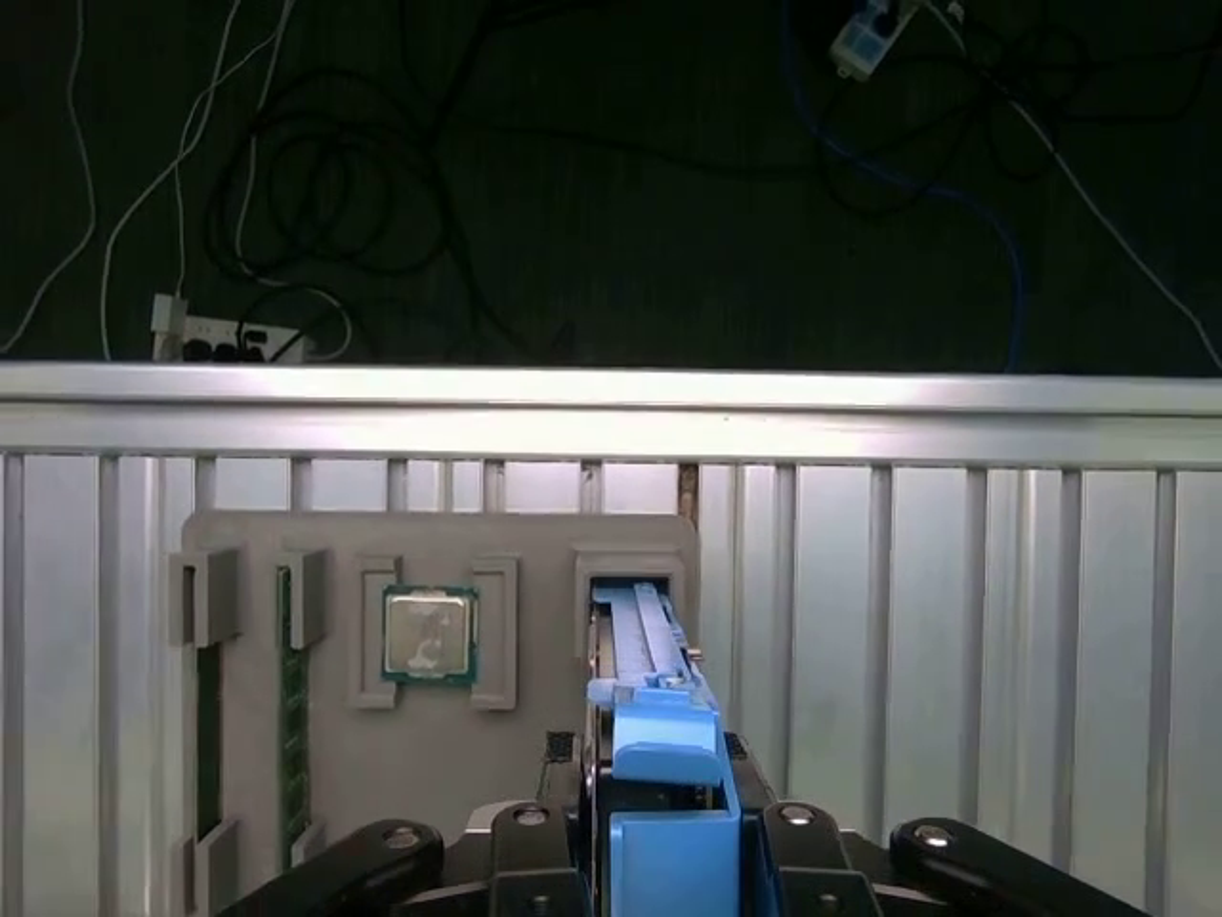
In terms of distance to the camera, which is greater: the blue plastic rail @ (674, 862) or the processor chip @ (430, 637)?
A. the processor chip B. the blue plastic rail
A
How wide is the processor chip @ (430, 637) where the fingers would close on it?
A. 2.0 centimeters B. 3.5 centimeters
B
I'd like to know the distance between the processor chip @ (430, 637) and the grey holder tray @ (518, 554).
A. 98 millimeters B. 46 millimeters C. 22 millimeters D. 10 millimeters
B
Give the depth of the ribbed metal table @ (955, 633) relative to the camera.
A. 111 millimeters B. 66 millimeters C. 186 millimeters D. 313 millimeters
D
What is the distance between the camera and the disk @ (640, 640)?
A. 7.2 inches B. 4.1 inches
A
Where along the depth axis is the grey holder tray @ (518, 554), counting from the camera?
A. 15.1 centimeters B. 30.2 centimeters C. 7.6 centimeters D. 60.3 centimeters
B
